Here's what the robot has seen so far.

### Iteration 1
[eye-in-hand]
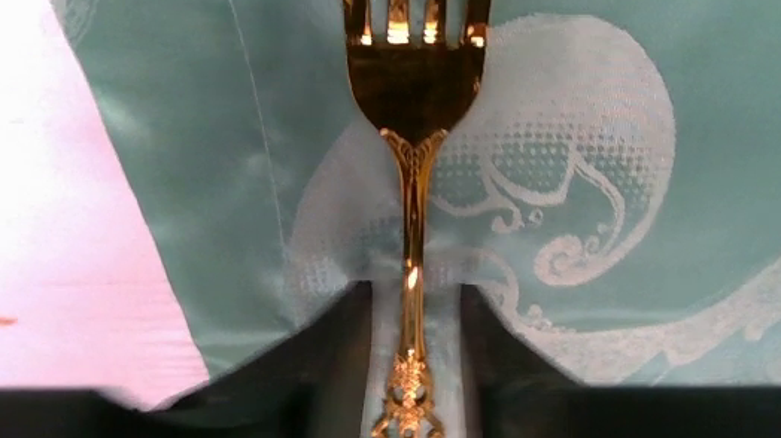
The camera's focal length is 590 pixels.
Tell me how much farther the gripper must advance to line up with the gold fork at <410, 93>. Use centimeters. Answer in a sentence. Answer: To be level with the gold fork at <410, 93>, the gripper must still advance 1.1 cm.

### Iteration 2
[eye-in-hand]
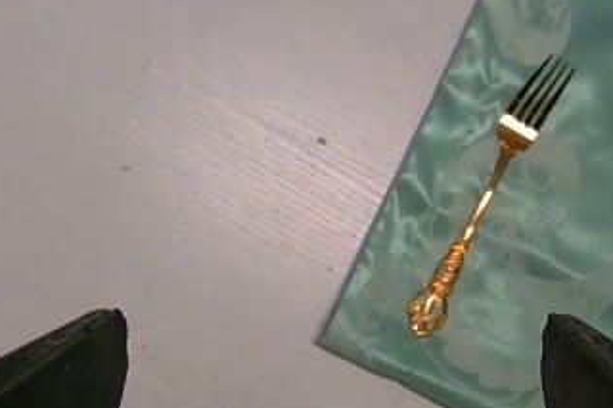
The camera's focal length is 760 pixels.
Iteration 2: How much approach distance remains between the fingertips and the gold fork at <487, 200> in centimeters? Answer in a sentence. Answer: The forward offset of the gold fork at <487, 200> from the gripper's fingertips along the tool axis is 25.4 cm.
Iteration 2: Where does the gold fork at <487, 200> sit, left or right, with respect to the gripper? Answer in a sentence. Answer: Compared with the jaws, the gold fork at <487, 200> is off to the right.
